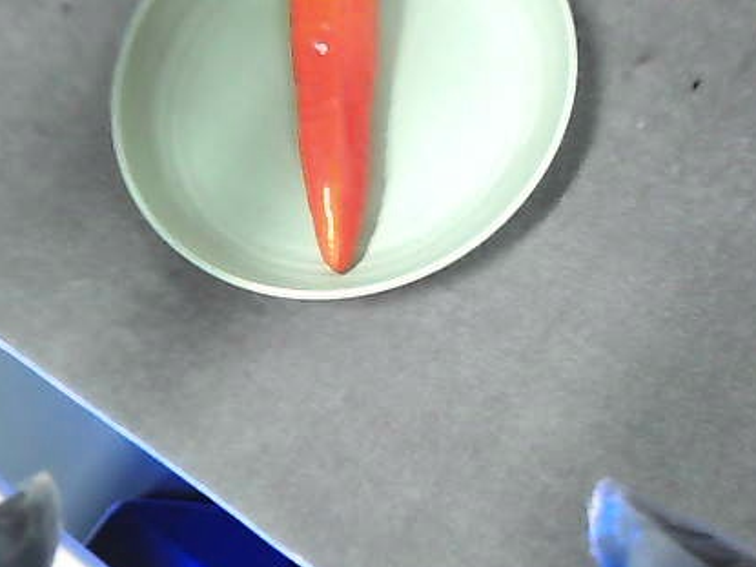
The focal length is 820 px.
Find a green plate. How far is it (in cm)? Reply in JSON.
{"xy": [480, 55], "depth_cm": 36.2}
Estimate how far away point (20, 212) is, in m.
0.388
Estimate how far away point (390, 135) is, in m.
0.362
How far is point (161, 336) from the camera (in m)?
0.360
